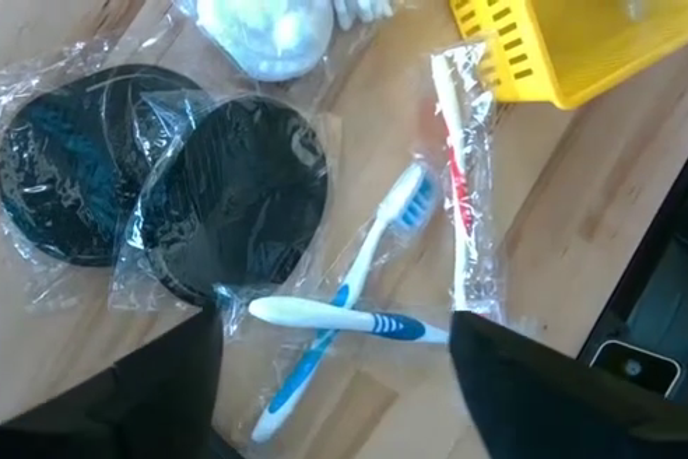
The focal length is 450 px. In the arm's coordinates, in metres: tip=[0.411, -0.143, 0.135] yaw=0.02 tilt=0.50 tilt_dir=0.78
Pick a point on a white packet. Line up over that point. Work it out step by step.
White packet: pixel (266, 30)
Spot straight below the gripper: (236, 295)
Offset right in the image: about 0.010 m
Offset up in the image: about 0.114 m
Image right, in the arm's axes = (cos(yaw), sin(yaw)) = (cos(0.02), sin(0.02)) = (1.000, 0.020)
Image up, in the arm's axes = (-sin(yaw), cos(yaw)) = (-0.020, 1.000)
Move = offset right * image right + offset up * image up = 0.010 * (1.000, 0.020) + 0.114 * (-0.020, 1.000) = (0.008, 0.114) m
New position = tip + move = (0.411, -0.143) + (0.008, 0.114) = (0.419, -0.029) m
Length of the move = sqrt(0.008^2 + 0.114^2) = 0.114 m
Lined up to begin with (within 0.02 m)? 0.114 >= 0.02, so no
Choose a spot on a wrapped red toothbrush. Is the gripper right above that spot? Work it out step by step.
Wrapped red toothbrush: pixel (460, 184)
Spot straight below the gripper: (236, 295)
Offset right in the image: about 0.109 m
Offset up in the image: about 0.053 m
Image right, in the arm's axes = (cos(yaw), sin(yaw)) = (cos(0.02), sin(0.02)) = (1.000, 0.020)
Image up, in the arm's axes = (-sin(yaw), cos(yaw)) = (-0.020, 1.000)
Move = offset right * image right + offset up * image up = 0.109 * (1.000, 0.020) + 0.053 * (-0.020, 1.000) = (0.108, 0.055) m
New position = tip + move = (0.411, -0.143) + (0.108, 0.055) = (0.519, -0.088) m
Length of the move = sqrt(0.108^2 + 0.055^2) = 0.121 m
Lined up (within 0.02 m)? 0.121 >= 0.02, so no
